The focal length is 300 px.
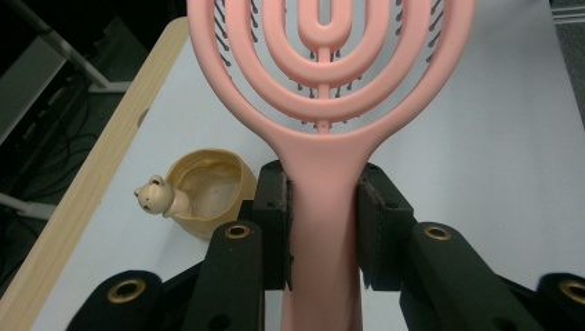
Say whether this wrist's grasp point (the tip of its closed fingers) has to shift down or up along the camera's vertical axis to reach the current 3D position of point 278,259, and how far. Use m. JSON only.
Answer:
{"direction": "down", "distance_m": 0.018}

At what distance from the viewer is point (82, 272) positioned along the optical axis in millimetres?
325

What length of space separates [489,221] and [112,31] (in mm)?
2504

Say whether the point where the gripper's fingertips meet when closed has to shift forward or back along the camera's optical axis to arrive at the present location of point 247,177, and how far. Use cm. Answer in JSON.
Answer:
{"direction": "forward", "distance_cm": 12.8}

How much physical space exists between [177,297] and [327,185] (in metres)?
0.048

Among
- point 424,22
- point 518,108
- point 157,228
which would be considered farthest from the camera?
point 157,228

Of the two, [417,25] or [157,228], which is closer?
[417,25]

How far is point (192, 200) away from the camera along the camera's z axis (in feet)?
0.869

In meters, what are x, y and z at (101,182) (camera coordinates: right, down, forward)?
(-0.267, 0.025, 0.418)

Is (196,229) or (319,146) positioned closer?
(319,146)

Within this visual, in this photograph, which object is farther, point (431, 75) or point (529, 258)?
point (529, 258)

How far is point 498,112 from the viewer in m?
0.288

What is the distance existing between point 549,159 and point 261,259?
0.299 m

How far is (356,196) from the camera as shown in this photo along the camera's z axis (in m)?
0.091

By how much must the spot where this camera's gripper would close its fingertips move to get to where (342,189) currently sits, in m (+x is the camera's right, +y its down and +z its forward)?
(0.005, 0.001, -0.024)

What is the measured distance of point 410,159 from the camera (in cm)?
28.8

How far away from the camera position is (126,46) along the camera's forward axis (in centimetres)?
190.3

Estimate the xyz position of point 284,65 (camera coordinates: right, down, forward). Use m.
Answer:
(-0.002, -0.029, 0.087)

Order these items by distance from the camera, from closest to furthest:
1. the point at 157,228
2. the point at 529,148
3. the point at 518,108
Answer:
the point at 529,148, the point at 518,108, the point at 157,228

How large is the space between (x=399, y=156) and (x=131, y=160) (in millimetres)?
333

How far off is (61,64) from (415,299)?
197.8 centimetres

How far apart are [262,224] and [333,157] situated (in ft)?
0.093

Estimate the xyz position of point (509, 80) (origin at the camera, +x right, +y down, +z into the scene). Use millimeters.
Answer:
(223, -86, 302)

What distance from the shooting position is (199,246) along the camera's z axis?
0.303 meters

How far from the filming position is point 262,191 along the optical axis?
8.5 centimetres

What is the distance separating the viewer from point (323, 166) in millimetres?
88

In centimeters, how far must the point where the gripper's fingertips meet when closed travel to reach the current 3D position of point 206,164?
18.1
